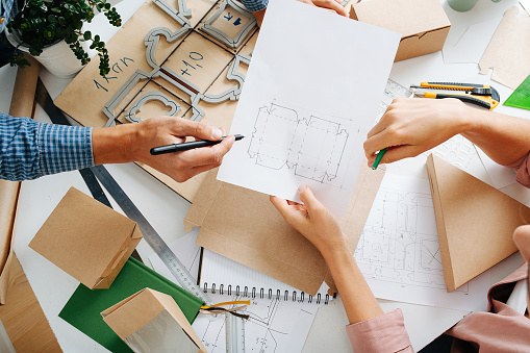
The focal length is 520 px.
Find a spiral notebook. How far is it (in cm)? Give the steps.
Location: (250, 281)
Edge pixels: (200, 270), (328, 301)
Span in pixels = √((328 - 200)² + (301 - 270)²) = 132 px
Actual span ≈ 20.3 cm
Distance = focal length × actual span / span in pixels = 520 × 20.3 / 132 = 80.0 cm
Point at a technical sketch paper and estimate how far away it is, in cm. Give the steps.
Location: (410, 250)
Edge pixels: (377, 194), (446, 307)
Span in pixels = √((446 - 377)² + (307 - 194)²) = 132 px
Actual span ≈ 20.6 cm
Distance = focal length × actual span / span in pixels = 520 × 20.6 / 132 = 81.2 cm
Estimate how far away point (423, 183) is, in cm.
83.3
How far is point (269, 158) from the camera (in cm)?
75.6
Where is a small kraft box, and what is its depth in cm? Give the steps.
Location: (86, 240)
Edge pixels: (45, 222), (128, 257)
Span in pixels = √((128 - 45)² + (257 - 222)²) = 90 px
Actual span ≈ 13.3 cm
Distance = focal length × actual span / span in pixels = 520 × 13.3 / 90 = 76.8 cm
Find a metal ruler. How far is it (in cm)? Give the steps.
Location: (129, 207)
Edge pixels: (38, 82), (215, 318)
Span in pixels = √((215 - 38)² + (318 - 82)²) = 295 px
Actual span ≈ 46.9 cm
Distance = focal length × actual span / span in pixels = 520 × 46.9 / 295 = 82.7 cm
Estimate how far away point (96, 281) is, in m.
0.746
